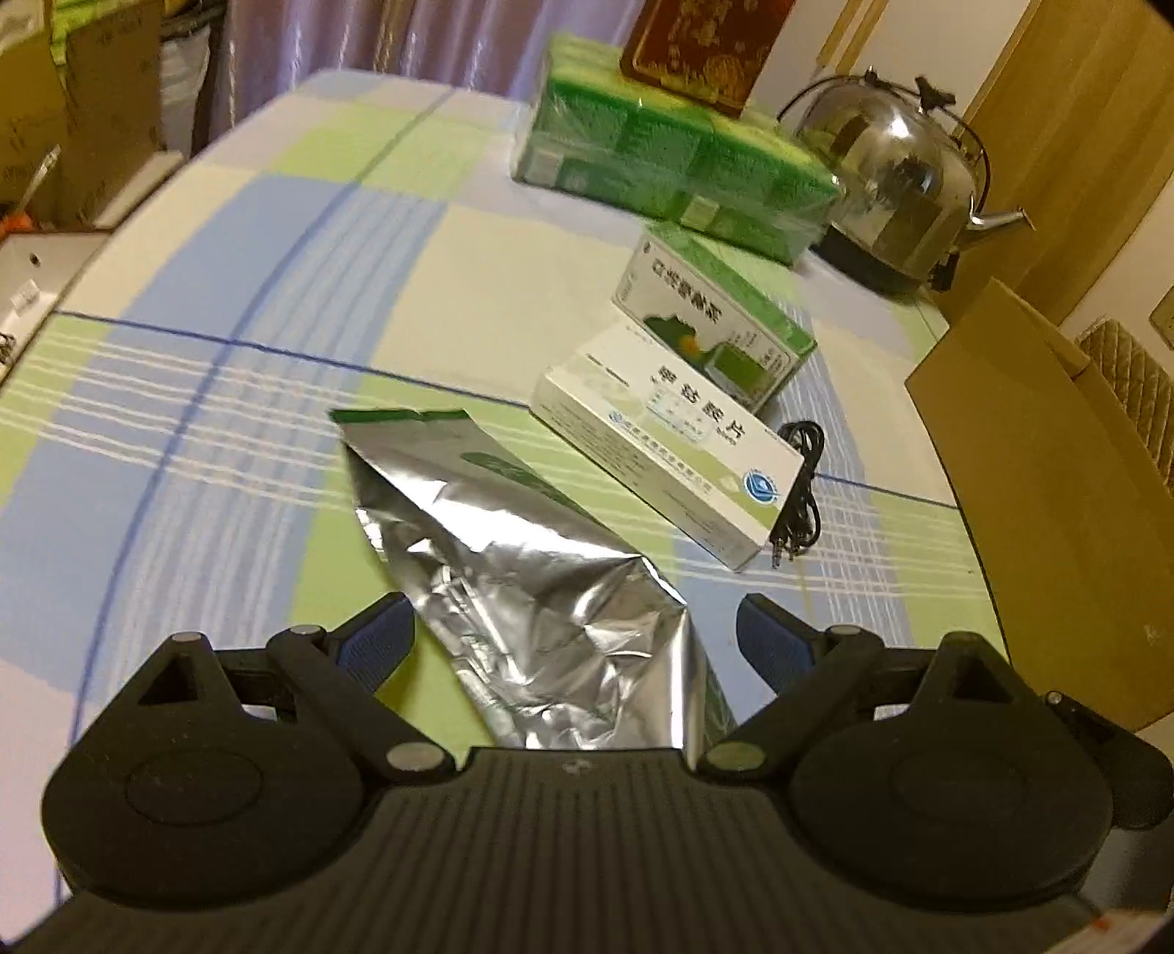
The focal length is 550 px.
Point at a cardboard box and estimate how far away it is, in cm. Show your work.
Pixel: (625, 402)
Edge pixels: (571, 358), (776, 519)
Size in the image = sqrt((776 - 571)^2 + (519 - 358)^2) = 261 px
Physical size: about 11.7 cm
Depth = focal length * physical size / size in the image = 550 * 11.7 / 261 = 24.7 cm
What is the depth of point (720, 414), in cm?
25.8
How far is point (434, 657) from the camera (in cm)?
17.1
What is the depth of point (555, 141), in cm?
35.2
